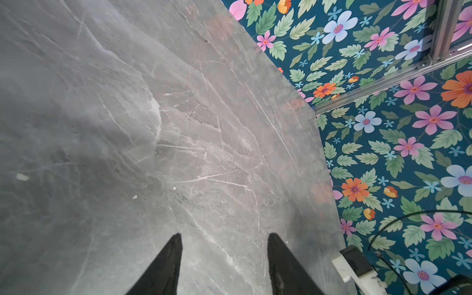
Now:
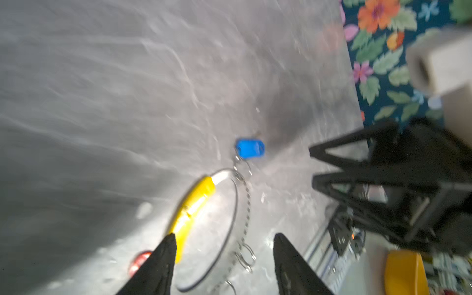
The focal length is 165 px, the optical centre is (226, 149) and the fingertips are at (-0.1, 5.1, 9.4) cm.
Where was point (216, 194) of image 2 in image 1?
out of view
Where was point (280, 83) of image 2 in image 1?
[299, 224]
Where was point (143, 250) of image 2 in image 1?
out of view
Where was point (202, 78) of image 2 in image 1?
[263, 212]
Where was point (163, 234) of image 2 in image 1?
out of view
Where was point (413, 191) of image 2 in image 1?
out of view
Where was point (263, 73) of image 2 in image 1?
[291, 215]
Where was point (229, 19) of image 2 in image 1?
[278, 179]
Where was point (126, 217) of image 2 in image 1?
out of view
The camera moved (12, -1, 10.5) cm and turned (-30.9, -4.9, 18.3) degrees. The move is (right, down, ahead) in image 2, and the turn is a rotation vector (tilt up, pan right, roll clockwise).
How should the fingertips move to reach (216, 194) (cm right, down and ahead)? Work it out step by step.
Match in image 1: out of view, so can't triangulate
Estimated depth ≈ 18.3 cm
Right of the camera ≈ -1.2 cm
Down from the camera ≈ 4.7 cm
From the fingertips = (right, down, depth) - fingertips = (-1.2, 4.7, 18.3) - (-0.1, 5.1, 9.4) = (-1.1, -0.4, 8.9) cm
Would the fingertips close on that exact spot? no
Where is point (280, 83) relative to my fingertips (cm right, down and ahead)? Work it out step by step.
Match in image 1: (299, 224)
Lens distortion: small
Without the rotation = (299, 224) rotated by (30.9, 4.9, -18.3) degrees = (318, 105)
Disparity in x = 318 - 280 = 38 px
Pixels from centre = 318 - 226 = 92 px
Depth = (focal length · move right - pixels from centre · move ahead) / disparity = (165 · 12 - 92 · 10.5) / 38 = (1980 - 966) / 38 = 1014 / 38 = 26.7 cm
Right of the camera ≈ 8.7 cm
Down from the camera ≈ -9.9 cm
From the fingertips = (right, down, depth) - fingertips = (8.7, -9.9, 26.7) - (-0.1, 5.1, 9.4) = (8.8, -15.0, 17.3) cm
Would the fingertips close on that exact spot? no
